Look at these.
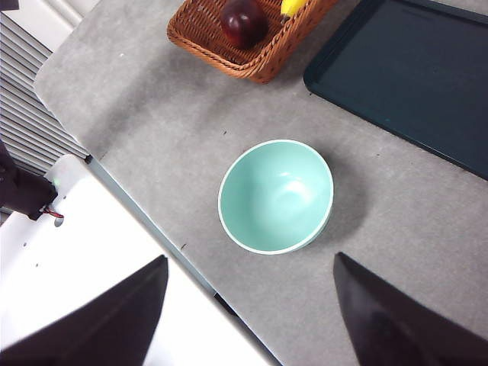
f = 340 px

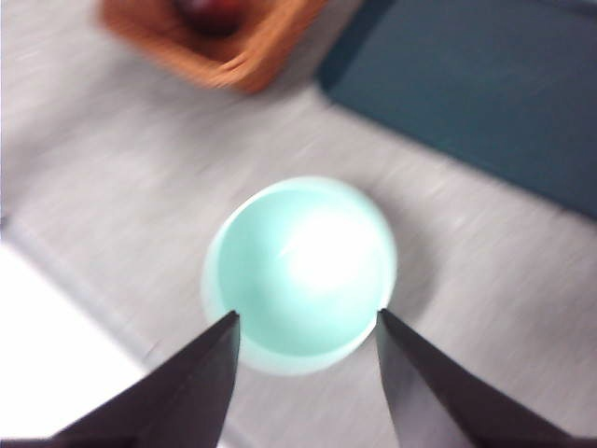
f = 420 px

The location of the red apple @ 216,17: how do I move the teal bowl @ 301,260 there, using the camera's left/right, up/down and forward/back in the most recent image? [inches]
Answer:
3.1 to the left, 8.5 up and 2.4 forward
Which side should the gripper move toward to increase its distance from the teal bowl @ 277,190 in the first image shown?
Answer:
left
